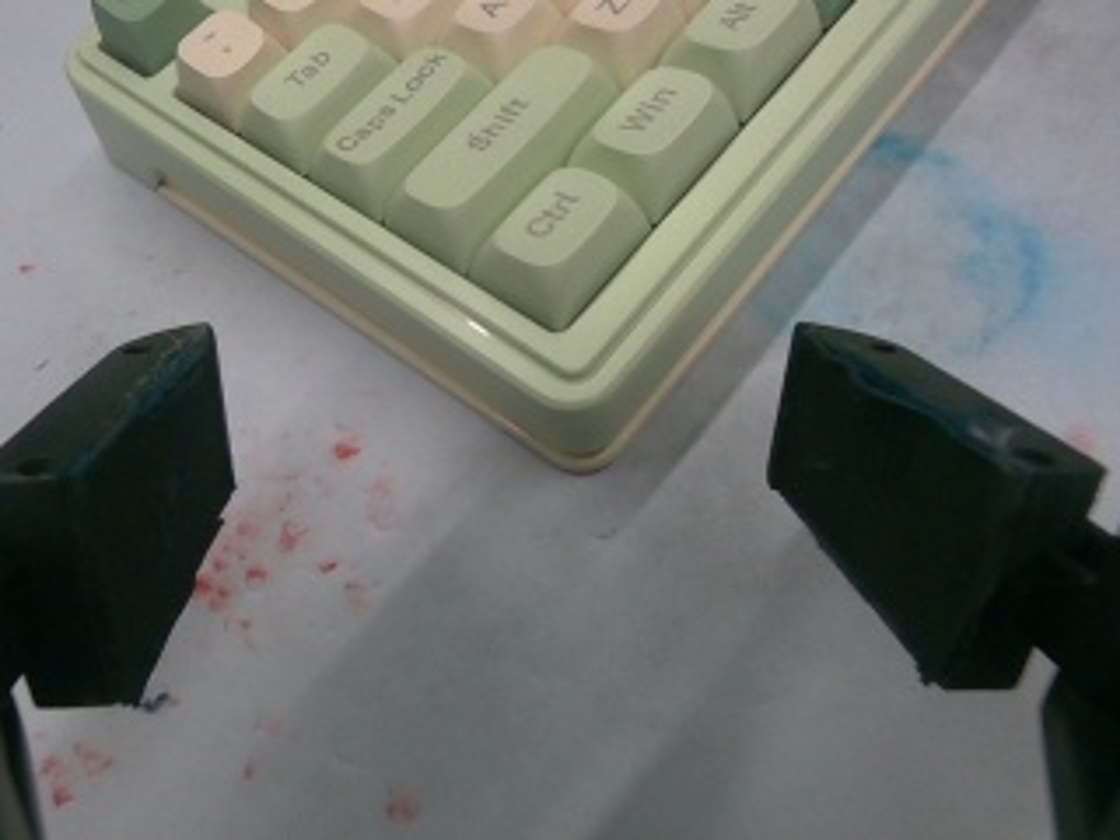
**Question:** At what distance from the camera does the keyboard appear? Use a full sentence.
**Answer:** Looking through the camera, the keyboard is about 11.7 cm away.

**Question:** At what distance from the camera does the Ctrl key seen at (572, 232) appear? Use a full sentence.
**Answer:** Looking through the camera, the Ctrl key seen at (572, 232) is about 10.7 cm away.

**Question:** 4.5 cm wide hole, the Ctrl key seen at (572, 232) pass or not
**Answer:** Yes

